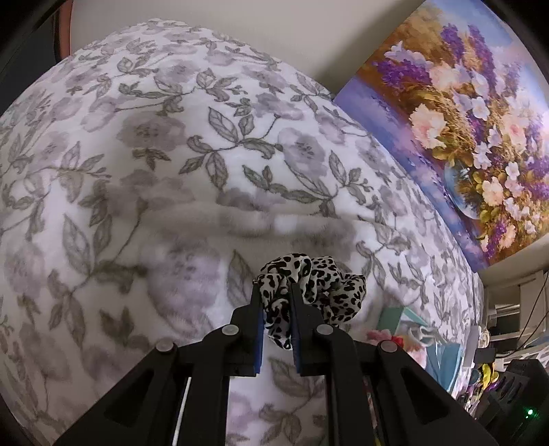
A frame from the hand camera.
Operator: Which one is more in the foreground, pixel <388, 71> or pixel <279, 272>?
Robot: Pixel <279, 272>, by the look of it.
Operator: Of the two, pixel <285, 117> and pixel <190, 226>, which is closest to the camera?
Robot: The closer one is pixel <190, 226>.
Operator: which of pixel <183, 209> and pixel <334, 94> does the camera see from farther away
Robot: Pixel <334, 94>, it's more distant.
